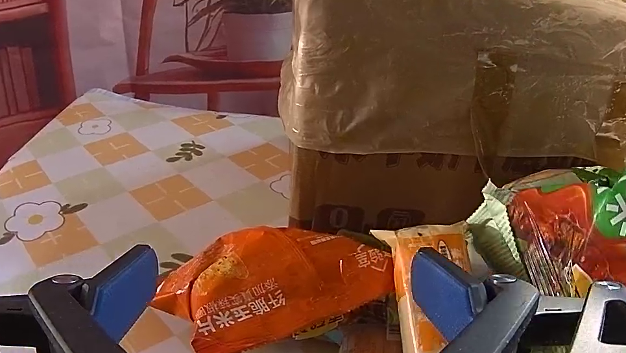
Q1. Which object lies further away from the lens, the tall cardboard box located at x=440, y=67 or the orange snack packet located at x=257, y=287? Tell me briefly.
A1. Probably the tall cardboard box.

Q2. Determine the length of the orange snack packet located at x=257, y=287. Tell me briefly.
A2. Roughly 11.7 centimeters.

